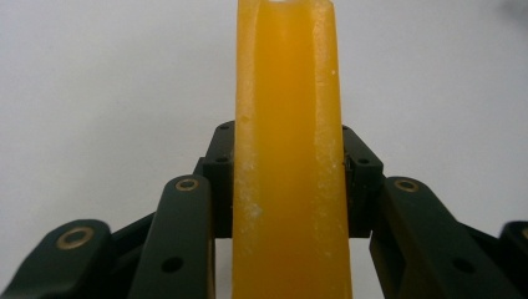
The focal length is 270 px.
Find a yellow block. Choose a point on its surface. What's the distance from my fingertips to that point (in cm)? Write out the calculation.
Where the fingertips would meet: pixel (276, 137), depth ≈ 10.8 cm
Yellow block: pixel (290, 227), depth ≈ 7.4 cm
Ahead = object depth - fingertip depth = 7.4 - 10.8 = -3.4 cm
Right of the fingertips ≈ 0.3 cm
Down from the fingertips ≈ 2.6 cm
Distance = √(ahead² + right² + down²) = √((-3.4)² + 0.3² + 2.6²) = 4.3 cm
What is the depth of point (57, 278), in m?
0.05
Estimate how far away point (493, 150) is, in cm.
20.7
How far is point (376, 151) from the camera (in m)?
0.19
